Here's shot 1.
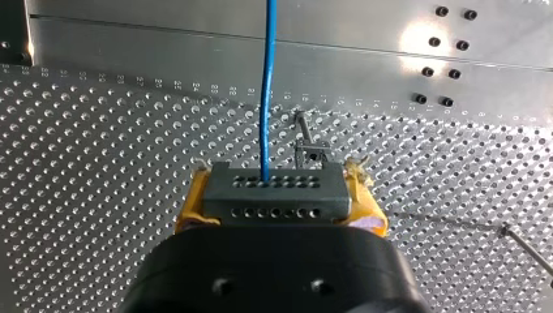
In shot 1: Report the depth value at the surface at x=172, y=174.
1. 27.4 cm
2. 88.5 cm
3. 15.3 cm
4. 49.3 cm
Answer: 4
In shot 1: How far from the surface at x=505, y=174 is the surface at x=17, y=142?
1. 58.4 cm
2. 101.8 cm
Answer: 1
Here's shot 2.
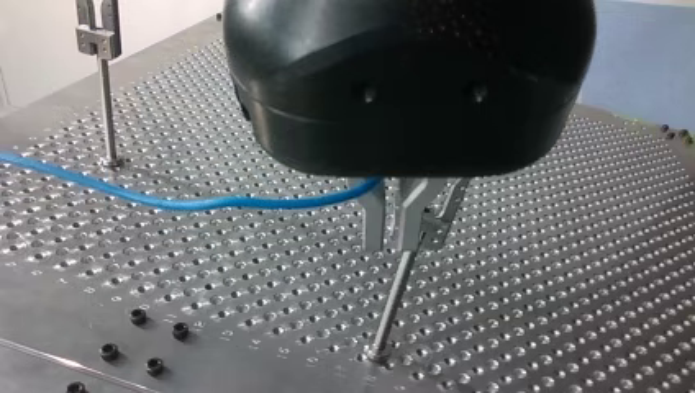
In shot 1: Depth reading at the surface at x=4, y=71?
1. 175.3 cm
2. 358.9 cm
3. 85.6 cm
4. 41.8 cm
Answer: 4
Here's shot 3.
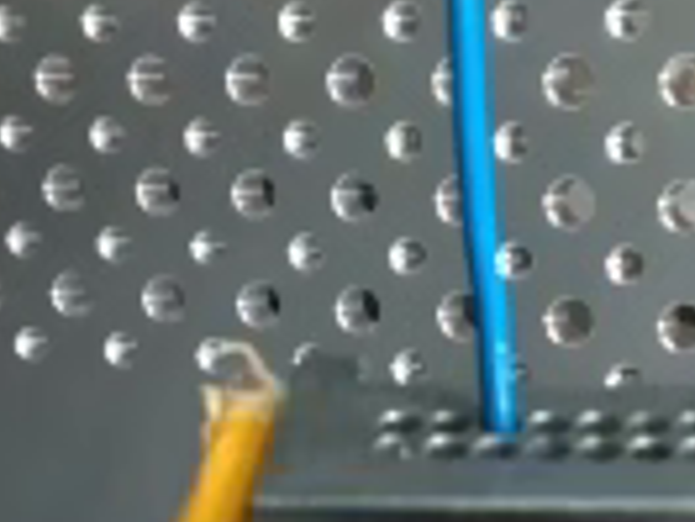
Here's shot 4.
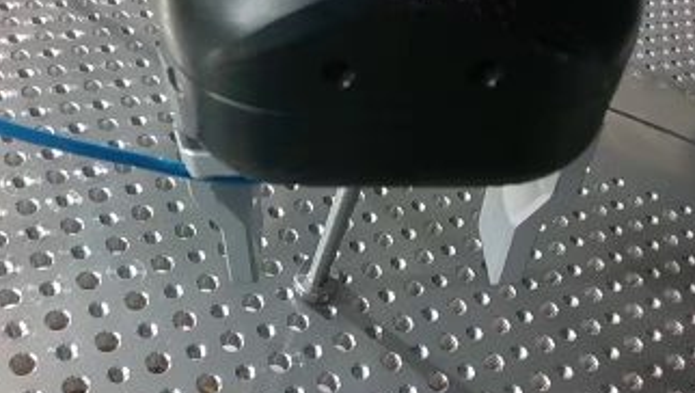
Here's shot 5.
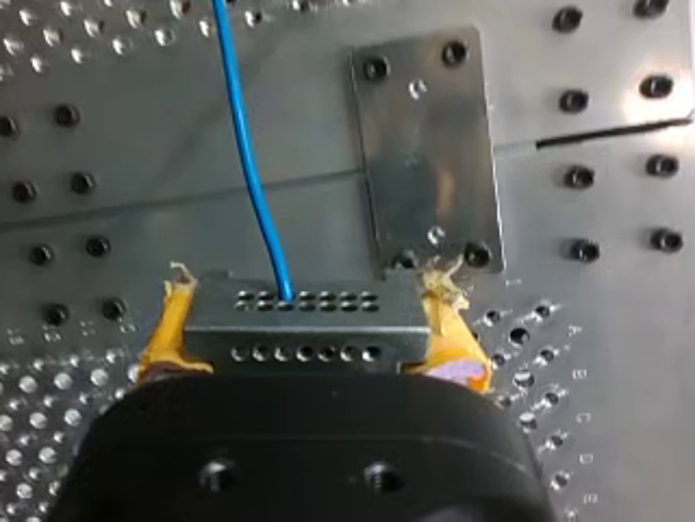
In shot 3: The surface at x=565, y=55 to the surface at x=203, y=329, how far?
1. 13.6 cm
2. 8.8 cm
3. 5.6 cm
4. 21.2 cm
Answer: 2
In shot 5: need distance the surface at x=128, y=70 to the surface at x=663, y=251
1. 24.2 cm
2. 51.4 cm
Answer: 1
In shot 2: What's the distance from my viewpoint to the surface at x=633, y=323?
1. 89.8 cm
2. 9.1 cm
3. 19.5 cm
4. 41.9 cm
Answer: 4
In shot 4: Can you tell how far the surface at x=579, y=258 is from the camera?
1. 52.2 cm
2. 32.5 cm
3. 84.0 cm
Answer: 2
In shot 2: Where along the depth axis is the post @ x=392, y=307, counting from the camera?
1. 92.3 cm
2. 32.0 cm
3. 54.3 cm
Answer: 2
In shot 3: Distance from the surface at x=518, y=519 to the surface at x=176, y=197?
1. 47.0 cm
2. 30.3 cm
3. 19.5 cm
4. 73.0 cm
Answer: 3
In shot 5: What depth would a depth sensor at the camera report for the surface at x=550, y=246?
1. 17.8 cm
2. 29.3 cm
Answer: 2
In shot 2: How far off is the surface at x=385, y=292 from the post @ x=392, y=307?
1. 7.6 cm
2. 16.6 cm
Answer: 1
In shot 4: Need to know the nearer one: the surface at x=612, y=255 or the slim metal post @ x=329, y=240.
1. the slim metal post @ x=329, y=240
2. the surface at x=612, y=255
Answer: 1
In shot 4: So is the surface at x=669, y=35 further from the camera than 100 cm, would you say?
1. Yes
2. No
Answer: 2
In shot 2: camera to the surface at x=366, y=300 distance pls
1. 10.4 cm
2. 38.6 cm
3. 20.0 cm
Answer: 2
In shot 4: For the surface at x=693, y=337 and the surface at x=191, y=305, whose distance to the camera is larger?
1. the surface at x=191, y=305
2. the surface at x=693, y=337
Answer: 2
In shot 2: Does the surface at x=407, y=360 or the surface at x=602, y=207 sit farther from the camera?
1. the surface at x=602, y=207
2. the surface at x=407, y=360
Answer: 1
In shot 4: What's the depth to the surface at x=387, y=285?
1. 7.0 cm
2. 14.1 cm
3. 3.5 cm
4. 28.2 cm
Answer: 4
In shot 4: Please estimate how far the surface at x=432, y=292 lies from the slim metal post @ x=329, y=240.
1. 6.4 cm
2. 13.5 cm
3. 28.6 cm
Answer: 1
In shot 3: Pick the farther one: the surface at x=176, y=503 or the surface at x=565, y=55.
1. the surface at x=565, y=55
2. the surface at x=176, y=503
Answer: 2
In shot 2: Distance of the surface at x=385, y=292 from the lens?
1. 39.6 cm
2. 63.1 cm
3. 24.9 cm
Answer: 1
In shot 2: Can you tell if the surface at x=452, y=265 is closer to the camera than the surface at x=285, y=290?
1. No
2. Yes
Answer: 1
